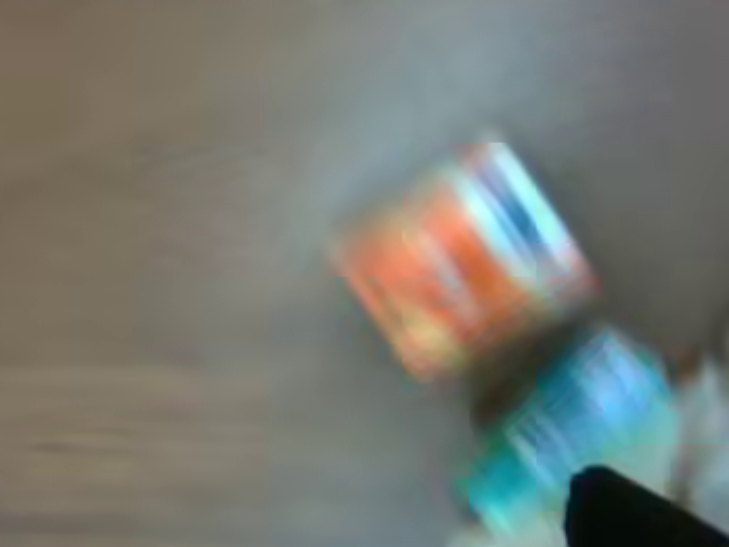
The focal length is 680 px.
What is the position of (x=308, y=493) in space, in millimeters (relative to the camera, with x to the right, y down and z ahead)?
(-25, 95, 296)

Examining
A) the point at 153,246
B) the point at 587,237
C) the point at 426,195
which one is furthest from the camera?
the point at 153,246

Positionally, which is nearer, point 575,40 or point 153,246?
point 575,40

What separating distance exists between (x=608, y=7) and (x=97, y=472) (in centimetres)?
29.0

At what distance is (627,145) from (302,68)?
0.410 feet

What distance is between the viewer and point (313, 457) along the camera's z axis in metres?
0.293

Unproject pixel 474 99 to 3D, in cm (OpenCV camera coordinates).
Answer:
(4.1, -6.6, 26.5)

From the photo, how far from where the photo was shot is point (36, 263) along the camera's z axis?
299 millimetres

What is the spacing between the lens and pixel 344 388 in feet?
0.941

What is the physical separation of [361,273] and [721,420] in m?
0.125

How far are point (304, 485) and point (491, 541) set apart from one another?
80mm

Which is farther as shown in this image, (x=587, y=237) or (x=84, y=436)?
(x=84, y=436)

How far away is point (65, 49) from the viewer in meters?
0.283

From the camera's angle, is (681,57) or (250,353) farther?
(250,353)

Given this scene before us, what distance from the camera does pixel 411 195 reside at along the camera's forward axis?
10.73 inches

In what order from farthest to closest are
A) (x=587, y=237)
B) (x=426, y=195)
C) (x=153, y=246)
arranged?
(x=153, y=246) > (x=587, y=237) > (x=426, y=195)

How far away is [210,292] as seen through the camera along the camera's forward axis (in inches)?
11.38

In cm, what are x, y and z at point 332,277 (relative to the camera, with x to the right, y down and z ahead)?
(-1.4, 0.2, 28.1)

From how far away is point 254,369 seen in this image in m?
0.291

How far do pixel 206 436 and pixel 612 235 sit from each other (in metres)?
0.186

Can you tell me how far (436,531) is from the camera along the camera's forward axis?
290mm

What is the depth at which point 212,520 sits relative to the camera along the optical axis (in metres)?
0.304

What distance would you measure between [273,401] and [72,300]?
104 millimetres
